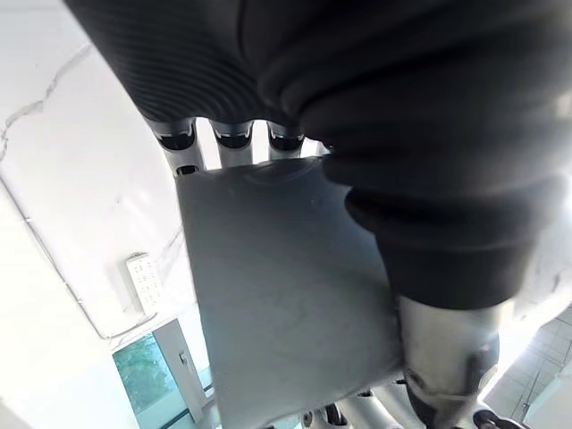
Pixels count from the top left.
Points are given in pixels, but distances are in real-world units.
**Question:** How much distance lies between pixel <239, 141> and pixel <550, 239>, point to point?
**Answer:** 4.8 inches.

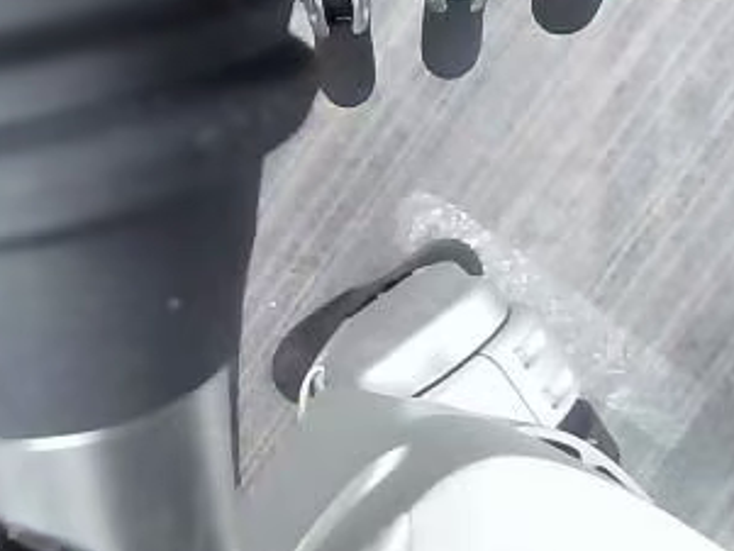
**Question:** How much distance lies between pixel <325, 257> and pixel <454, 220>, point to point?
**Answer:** 4.5 inches.

